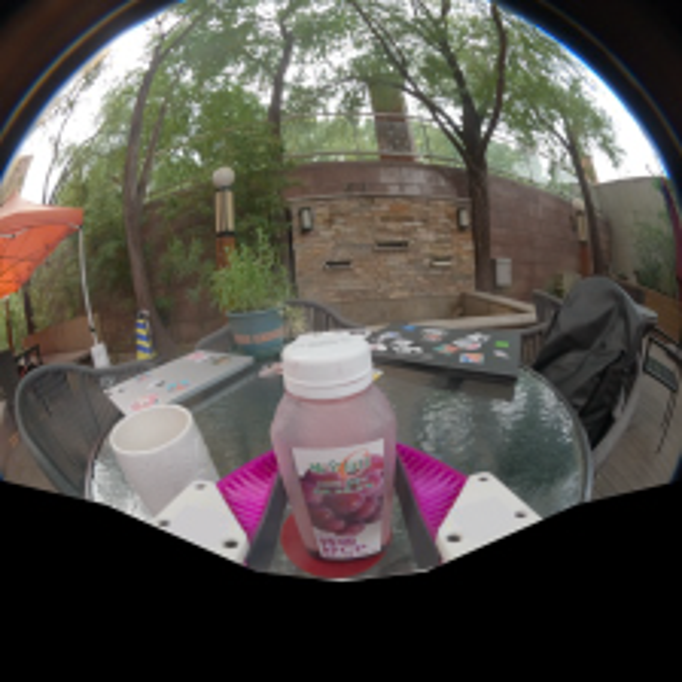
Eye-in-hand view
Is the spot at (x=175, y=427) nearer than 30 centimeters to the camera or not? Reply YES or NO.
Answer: YES.
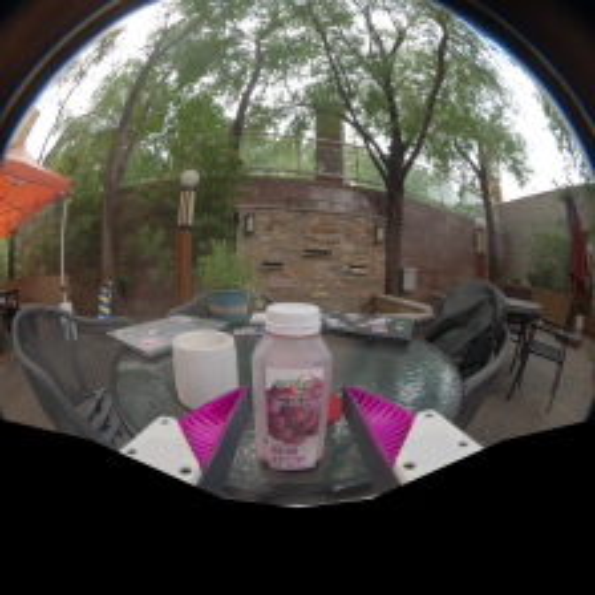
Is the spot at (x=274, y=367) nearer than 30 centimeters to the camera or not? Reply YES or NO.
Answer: YES.
